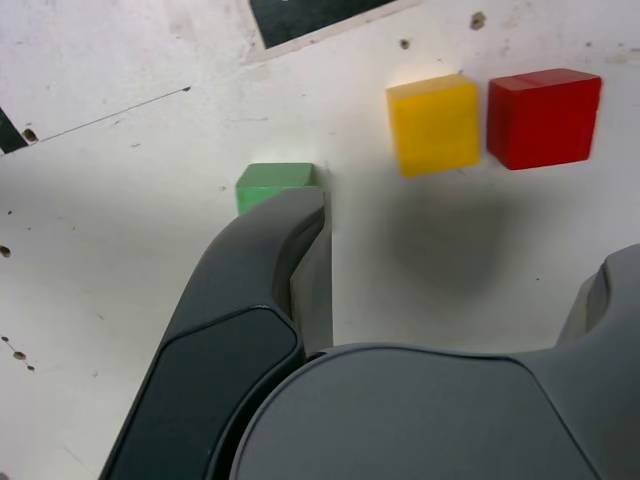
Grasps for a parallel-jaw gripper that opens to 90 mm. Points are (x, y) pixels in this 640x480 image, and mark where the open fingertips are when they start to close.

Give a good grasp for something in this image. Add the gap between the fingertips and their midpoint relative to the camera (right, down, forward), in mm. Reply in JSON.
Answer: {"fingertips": [[425, 43], [434, 185]], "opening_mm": 80, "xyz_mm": [65, -68, 221]}

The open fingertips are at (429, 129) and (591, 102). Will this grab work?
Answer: No

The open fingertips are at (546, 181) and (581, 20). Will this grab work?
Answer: Yes

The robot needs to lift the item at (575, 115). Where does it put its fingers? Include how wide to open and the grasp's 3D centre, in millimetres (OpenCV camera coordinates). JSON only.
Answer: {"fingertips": [[495, 176], [566, 40]], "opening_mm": 76, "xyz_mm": [118, -71, 216]}

